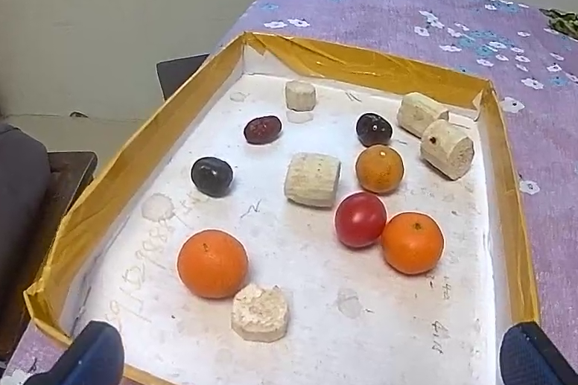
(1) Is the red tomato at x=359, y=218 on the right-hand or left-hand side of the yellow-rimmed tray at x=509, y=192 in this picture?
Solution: left
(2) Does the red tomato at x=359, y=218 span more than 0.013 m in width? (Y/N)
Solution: Y
